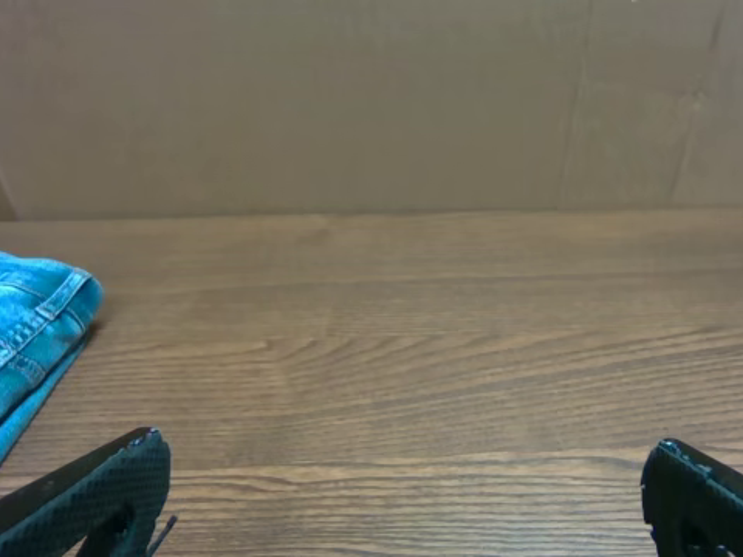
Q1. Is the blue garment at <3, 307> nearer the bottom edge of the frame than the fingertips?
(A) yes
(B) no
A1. B

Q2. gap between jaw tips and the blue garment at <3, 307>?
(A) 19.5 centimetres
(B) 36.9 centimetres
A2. B

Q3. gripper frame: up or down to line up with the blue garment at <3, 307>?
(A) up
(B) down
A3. B

